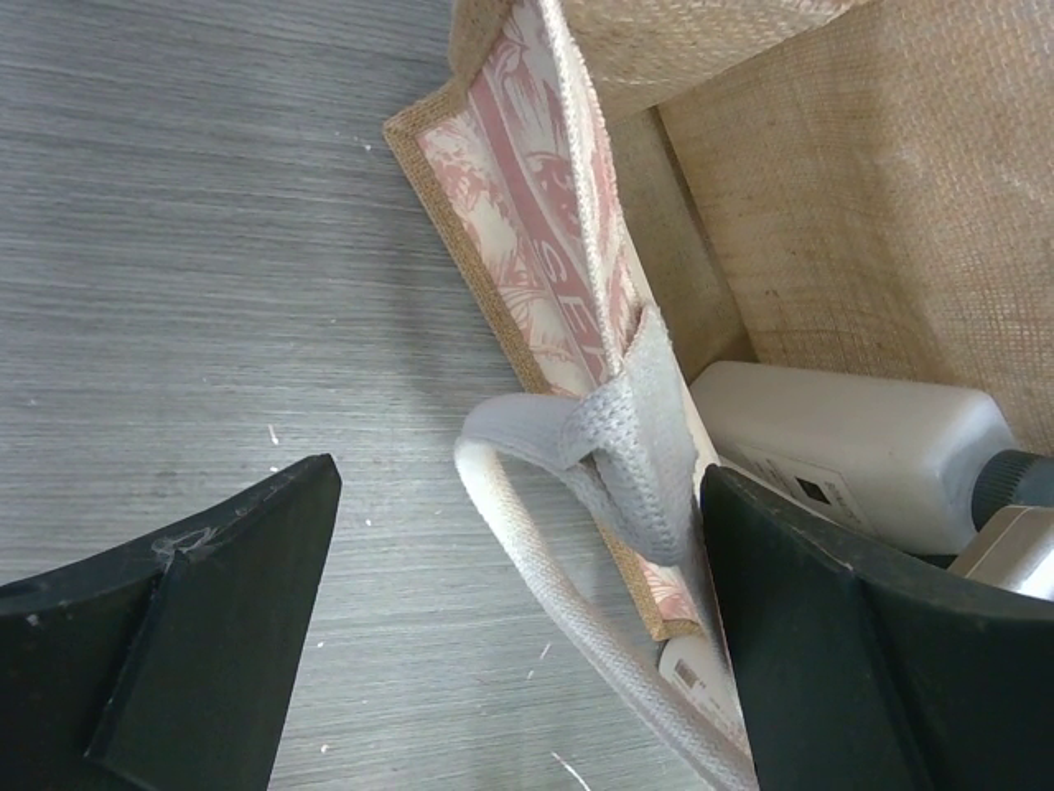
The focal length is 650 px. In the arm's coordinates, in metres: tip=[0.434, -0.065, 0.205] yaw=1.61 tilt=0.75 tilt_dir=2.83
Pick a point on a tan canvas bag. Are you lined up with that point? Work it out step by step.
Tan canvas bag: at (832, 201)
Spot straight below the gripper: (408, 365)
Error right in the image ≈ 0.142 m
Error up in the image ≈ 0.074 m
Image right, in the arm's axes = (cos(yaw), sin(yaw)) = (cos(1.61), sin(1.61)) = (-0.039, 0.999)
Image up, in the arm's axes = (-sin(yaw), cos(yaw)) = (-0.999, -0.039)
Move = error right × image right + error up × image up = 0.142 × (-0.039, 0.999) + 0.074 × (-0.999, -0.039) = (-0.079, 0.139) m
Target = tip + move = (0.434, -0.065) + (-0.079, 0.139) = (0.355, 0.074) m
Distance to move = √((-0.079)² + 0.139²) = 0.160 m
Lined up (within 0.02 m)? 0.160 ≥ 0.02, so no
